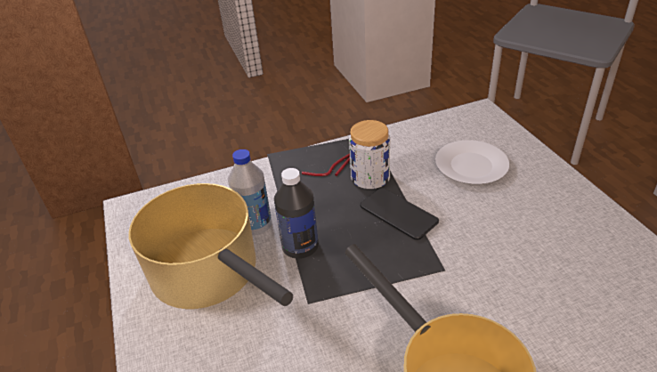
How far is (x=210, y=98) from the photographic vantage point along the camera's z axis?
108.78 inches

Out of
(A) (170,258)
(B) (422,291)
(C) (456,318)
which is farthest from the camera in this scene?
(A) (170,258)

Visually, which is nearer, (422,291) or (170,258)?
(422,291)

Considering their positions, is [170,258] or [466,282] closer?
[466,282]

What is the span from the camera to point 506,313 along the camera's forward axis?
0.878m

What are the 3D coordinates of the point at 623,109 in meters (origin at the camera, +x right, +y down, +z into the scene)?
(1.359, -0.350, 2.455)

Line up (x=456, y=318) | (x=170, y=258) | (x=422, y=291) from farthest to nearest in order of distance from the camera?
1. (x=170, y=258)
2. (x=422, y=291)
3. (x=456, y=318)

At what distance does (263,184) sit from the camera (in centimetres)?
100.4

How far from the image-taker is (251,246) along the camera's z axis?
0.960 metres

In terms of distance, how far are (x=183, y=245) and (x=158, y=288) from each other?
0.141 m

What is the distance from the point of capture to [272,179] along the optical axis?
1.187 m

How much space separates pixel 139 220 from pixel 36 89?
1.129 metres

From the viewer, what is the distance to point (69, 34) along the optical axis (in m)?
1.745

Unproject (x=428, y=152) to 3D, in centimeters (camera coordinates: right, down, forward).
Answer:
(22.8, -7.6, 122.7)

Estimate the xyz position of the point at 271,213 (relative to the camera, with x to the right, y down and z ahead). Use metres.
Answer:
(-0.115, 0.055, 1.103)

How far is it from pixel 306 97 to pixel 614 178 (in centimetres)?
143.9

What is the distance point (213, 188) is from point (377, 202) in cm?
32.4

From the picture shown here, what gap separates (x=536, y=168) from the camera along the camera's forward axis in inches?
45.60

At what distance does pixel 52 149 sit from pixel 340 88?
4.501ft

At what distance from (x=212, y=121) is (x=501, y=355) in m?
2.059

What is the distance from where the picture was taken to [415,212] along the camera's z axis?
1.062 m

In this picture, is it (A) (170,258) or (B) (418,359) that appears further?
(A) (170,258)

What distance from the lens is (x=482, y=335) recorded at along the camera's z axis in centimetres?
78.1
